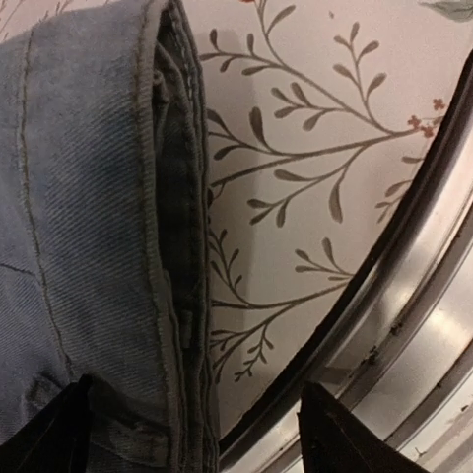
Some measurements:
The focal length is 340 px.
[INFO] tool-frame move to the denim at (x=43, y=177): left 4cm / up 7cm / forward 1cm
